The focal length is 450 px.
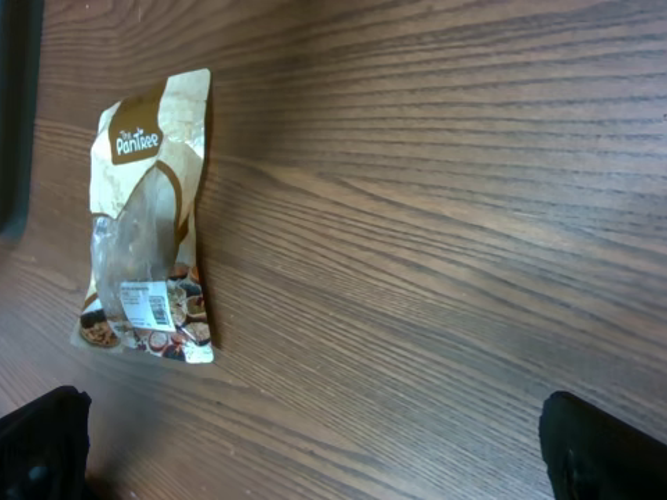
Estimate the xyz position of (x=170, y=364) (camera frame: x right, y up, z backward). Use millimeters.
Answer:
(-141, -99, -387)

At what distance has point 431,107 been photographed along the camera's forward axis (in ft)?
0.819

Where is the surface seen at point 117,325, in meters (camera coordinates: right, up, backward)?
(-0.181, -0.063, -0.373)

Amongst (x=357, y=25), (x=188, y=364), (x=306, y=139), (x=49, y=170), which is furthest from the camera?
(x=49, y=170)

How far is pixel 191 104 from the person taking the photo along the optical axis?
343mm

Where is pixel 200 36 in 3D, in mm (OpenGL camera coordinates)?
(-105, 168, -350)

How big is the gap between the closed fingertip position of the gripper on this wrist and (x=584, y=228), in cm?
17.2

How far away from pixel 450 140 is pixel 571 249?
0.270ft

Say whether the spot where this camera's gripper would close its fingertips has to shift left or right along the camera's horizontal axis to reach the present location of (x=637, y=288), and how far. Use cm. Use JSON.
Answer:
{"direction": "right", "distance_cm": 13.6}

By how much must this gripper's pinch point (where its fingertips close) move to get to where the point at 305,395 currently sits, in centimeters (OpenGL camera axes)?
(-1.7, -6.4, -21.1)

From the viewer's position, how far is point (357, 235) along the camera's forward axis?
278mm

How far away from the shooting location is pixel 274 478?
0.324 meters

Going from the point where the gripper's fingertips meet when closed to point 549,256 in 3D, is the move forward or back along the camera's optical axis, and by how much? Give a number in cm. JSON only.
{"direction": "forward", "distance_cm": 12.5}

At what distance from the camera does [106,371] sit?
44.4 centimetres

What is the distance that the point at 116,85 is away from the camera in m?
0.416

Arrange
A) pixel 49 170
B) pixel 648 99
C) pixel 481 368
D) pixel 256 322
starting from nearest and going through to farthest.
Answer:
1. pixel 648 99
2. pixel 481 368
3. pixel 256 322
4. pixel 49 170

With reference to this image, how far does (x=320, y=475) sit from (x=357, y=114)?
0.237m

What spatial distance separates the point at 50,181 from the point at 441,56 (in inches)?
17.70

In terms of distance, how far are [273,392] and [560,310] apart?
0.651ft

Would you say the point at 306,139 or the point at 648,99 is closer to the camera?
the point at 648,99

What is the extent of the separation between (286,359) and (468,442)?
0.424ft

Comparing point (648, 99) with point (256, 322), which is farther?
point (256, 322)

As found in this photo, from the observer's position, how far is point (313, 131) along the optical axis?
0.294m

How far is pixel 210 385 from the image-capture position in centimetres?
35.9

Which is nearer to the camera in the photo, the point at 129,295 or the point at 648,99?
the point at 648,99

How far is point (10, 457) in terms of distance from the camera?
71 millimetres

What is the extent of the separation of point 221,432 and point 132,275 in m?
0.142
